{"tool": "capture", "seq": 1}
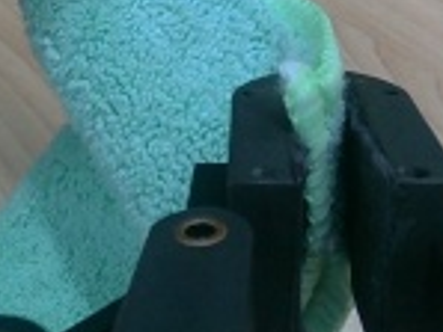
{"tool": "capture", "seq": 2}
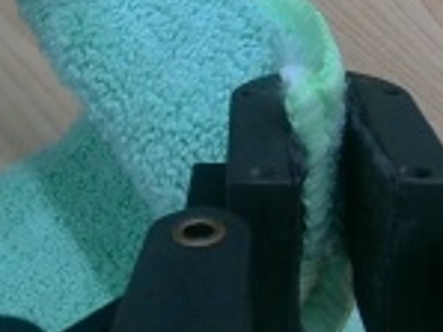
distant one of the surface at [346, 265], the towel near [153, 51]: the towel near [153, 51]
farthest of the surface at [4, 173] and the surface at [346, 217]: the surface at [4, 173]
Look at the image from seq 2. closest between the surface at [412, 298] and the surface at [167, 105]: the surface at [412, 298]
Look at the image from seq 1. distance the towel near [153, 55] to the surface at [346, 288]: 5.3 cm
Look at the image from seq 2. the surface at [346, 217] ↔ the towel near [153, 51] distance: 4.6 cm
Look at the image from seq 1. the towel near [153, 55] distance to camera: 11.6 cm
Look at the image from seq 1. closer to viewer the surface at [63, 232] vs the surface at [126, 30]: the surface at [126, 30]
